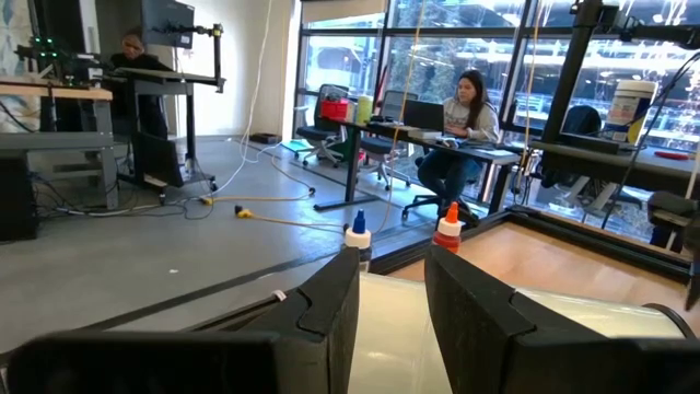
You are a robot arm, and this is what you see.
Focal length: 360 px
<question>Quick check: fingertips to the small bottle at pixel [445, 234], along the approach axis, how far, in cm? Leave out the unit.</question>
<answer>29.4</answer>
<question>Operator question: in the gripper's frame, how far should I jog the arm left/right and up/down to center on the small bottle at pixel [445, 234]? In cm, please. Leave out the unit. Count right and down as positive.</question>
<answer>[+10.1, +13.0]</answer>
